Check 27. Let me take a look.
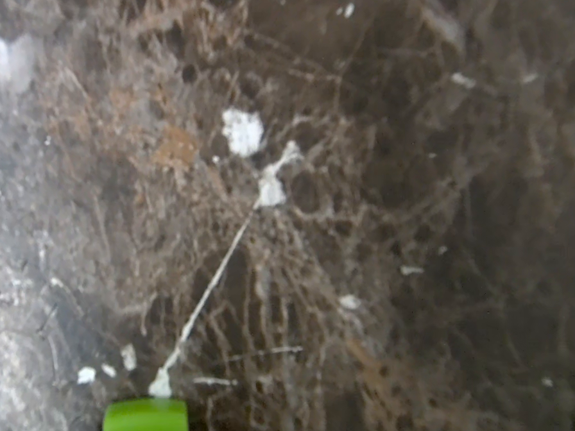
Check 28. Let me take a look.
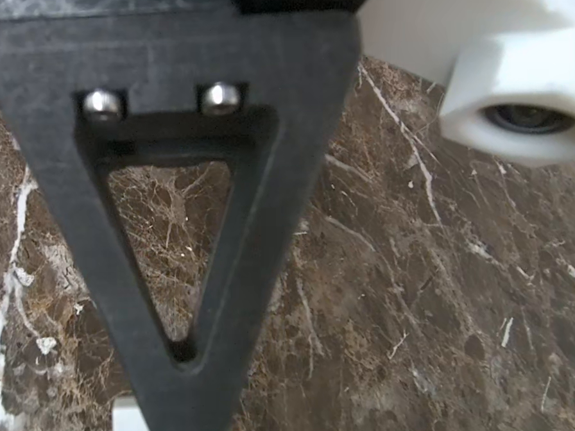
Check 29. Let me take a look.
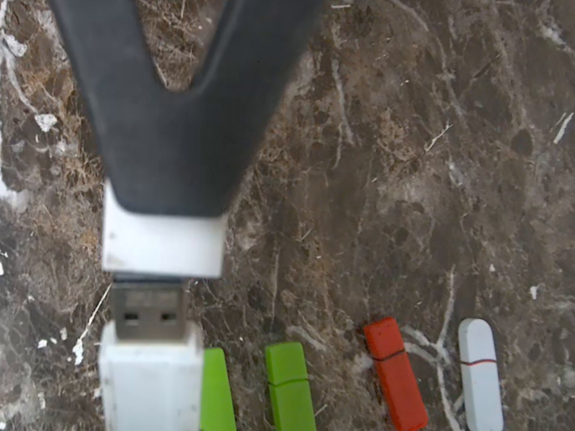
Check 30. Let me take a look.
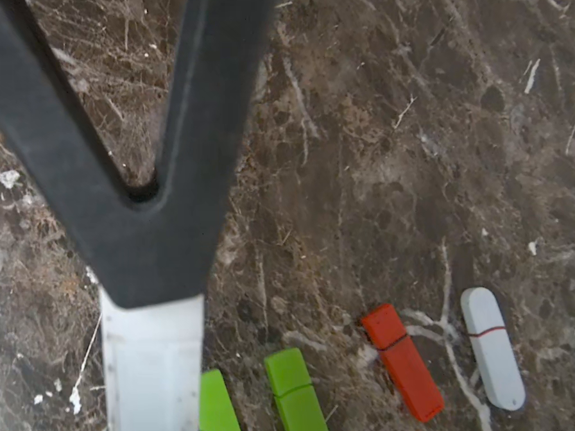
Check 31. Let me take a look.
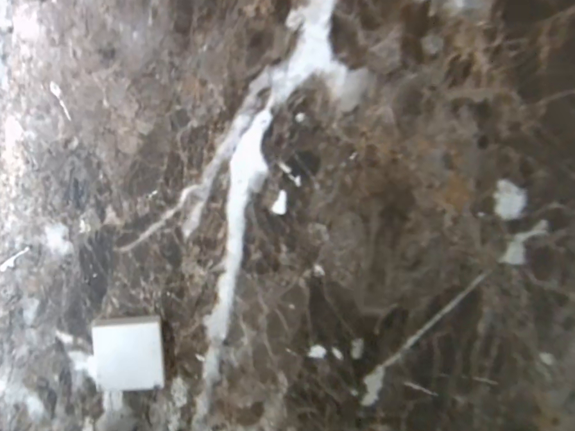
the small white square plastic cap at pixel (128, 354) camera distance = 10.3 cm
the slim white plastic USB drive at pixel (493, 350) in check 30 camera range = 27.1 cm
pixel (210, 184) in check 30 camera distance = 6.2 cm
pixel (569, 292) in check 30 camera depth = 31.0 cm
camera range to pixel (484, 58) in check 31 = 12.7 cm
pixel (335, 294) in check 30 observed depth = 24.9 cm
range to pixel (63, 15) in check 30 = 21.3 cm
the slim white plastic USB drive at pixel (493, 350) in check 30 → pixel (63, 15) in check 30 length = 28.7 cm
